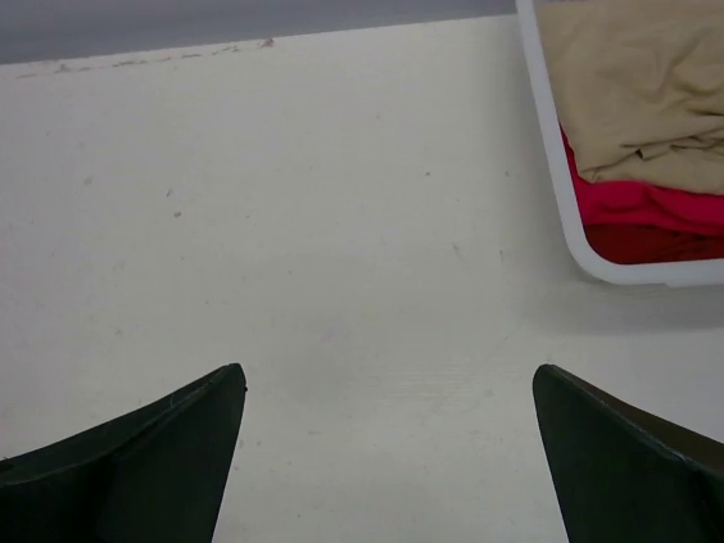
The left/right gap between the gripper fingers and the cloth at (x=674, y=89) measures 23 cm to the right.
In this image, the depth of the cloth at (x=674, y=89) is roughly 41 cm.
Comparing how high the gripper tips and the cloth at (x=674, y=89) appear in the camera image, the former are lower.
